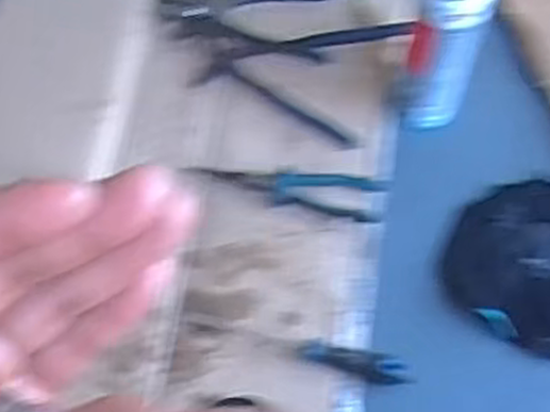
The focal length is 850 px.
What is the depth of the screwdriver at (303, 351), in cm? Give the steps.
Edges: (187, 321), (411, 378)
True span across the line of sight ≈ 22.0 cm
Apparent span = √((411 − 187)² + (378 − 321)²) = 231 px
Distance = focal length × true span / apparent span = 850 × 22.0 / 231 = 81.0 cm
